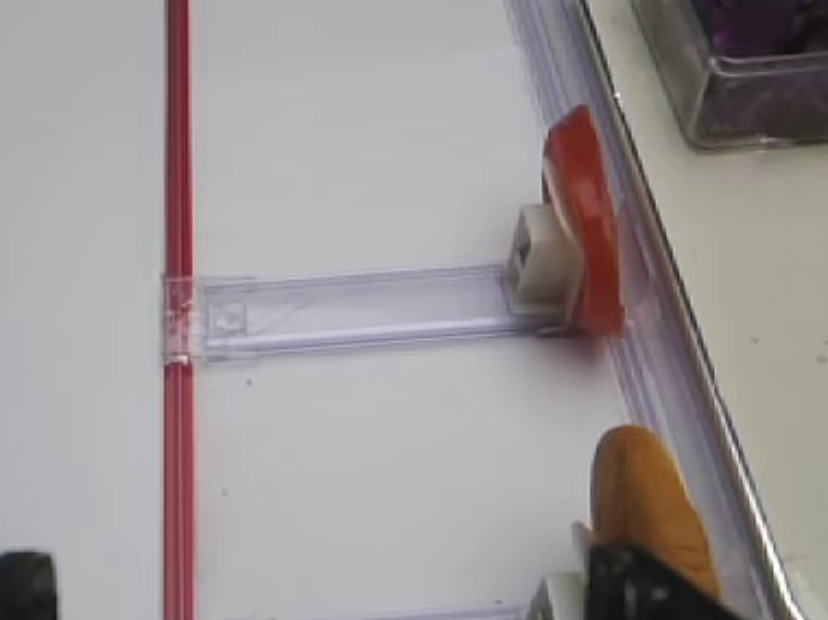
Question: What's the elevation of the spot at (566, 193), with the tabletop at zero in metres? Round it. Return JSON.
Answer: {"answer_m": 0.06}

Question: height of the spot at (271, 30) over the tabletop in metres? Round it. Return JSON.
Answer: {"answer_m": 0.00}

